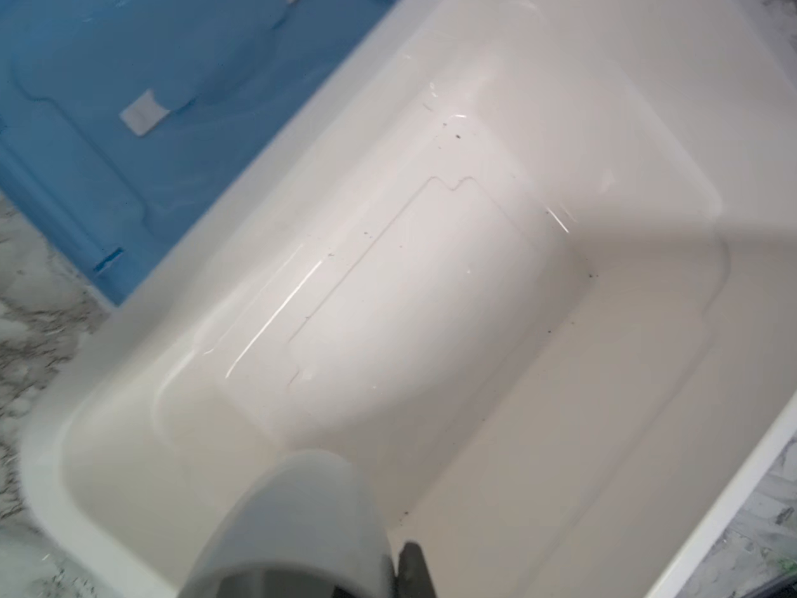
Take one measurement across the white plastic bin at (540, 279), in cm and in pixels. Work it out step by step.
True size ≈ 23.7 cm
Edge pixels: (271, 145), (709, 546)
Size in pixels = √((709 − 271)² + (546 − 145)²) = 594 px
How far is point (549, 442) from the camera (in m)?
0.289
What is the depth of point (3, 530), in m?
0.295
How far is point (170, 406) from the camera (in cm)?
21.4
